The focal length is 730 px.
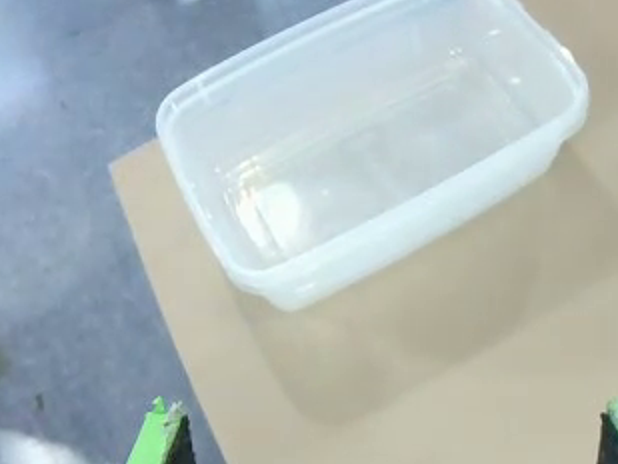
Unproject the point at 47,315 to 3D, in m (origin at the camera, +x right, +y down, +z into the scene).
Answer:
(-0.645, 0.200, 1.697)

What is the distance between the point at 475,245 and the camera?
631 millimetres

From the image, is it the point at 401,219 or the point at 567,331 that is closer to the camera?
the point at 401,219

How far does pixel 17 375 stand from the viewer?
64.57 inches

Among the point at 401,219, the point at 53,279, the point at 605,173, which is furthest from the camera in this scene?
the point at 53,279

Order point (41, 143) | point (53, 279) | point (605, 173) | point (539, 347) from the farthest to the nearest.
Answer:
1. point (41, 143)
2. point (53, 279)
3. point (605, 173)
4. point (539, 347)

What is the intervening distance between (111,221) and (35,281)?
0.248 meters

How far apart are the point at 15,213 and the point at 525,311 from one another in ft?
5.234

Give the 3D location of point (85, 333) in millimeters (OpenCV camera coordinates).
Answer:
(-533, 236, 1657)

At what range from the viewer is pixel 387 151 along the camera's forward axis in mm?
679

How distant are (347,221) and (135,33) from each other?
1.631m

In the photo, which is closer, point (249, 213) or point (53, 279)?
point (249, 213)

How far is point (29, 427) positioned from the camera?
5.164 feet

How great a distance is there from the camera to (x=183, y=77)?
1.961 m

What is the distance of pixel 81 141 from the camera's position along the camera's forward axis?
75.62 inches

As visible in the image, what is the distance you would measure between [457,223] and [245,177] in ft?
0.666

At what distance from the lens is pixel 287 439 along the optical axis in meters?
0.581

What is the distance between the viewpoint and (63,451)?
1.535 metres

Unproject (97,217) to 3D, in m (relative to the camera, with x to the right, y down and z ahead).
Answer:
(-0.540, -0.038, 1.797)

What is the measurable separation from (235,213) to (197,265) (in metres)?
0.060

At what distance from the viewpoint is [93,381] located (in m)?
1.600

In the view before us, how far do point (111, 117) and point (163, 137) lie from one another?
4.689 feet

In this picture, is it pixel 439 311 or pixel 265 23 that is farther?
pixel 265 23
